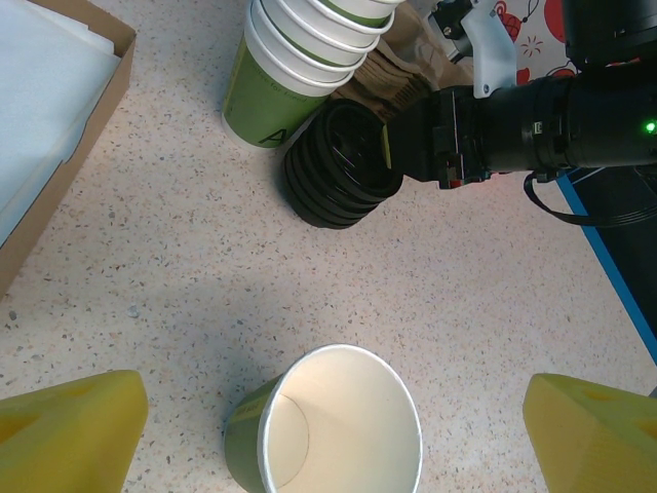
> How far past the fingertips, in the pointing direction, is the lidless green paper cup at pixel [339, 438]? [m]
Around 0.104 m.
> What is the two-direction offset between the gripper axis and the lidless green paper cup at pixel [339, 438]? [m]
Right by 0.004 m and down by 0.153 m.
